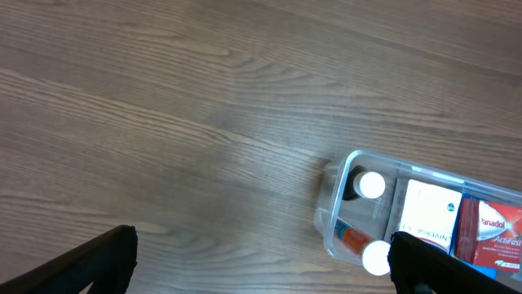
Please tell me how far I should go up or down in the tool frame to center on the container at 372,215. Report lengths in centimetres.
down 20.3 cm
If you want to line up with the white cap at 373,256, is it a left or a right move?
right
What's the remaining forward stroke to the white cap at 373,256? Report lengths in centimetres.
approx. 11.9 cm
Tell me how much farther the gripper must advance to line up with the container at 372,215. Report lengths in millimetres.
approx. 252 mm
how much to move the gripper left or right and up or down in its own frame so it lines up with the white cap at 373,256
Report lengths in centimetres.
right 11.3 cm, down 14.2 cm
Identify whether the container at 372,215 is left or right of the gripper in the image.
right
